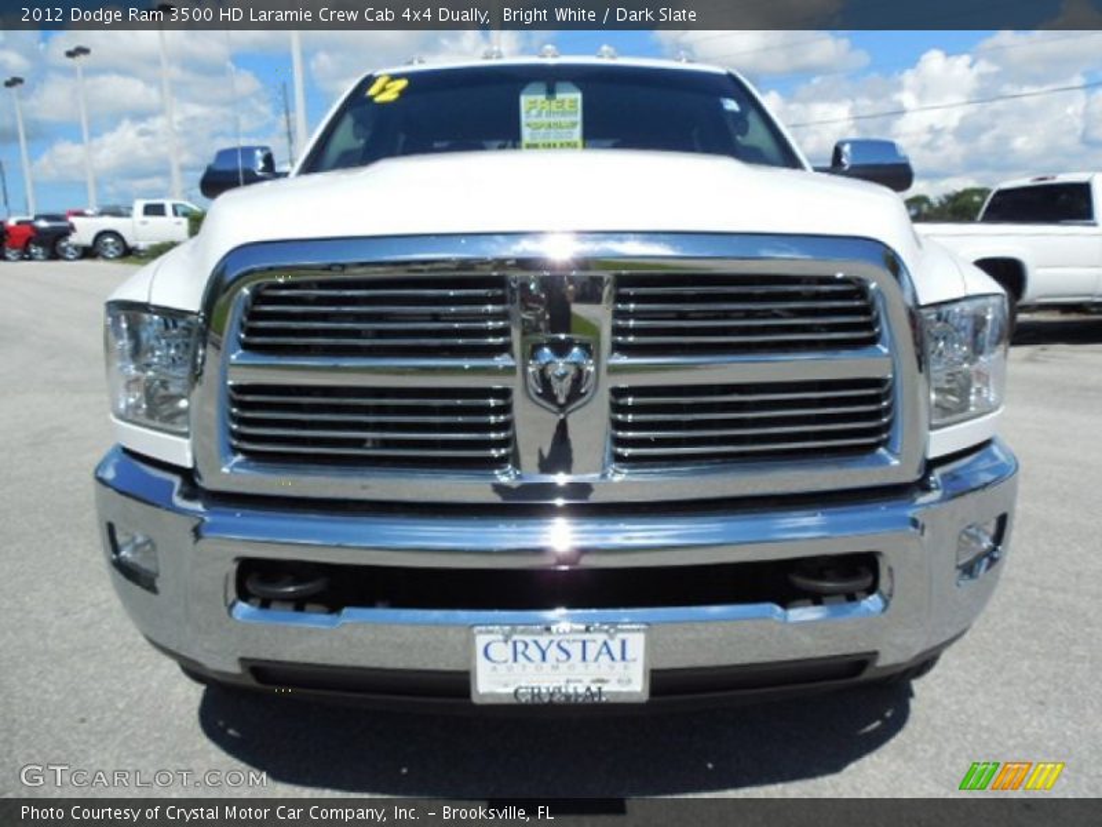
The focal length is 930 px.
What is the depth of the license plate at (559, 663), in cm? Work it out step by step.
Opposite edges: (471, 666), (647, 667)
True size ≈ 38.3 cm
Size in pixels = √((647 - 471)² + (667 - 666)²) = 176 px
Depth = focal length · true size / size in pixels = 930 · 38.3 / 176 = 202.4 cm
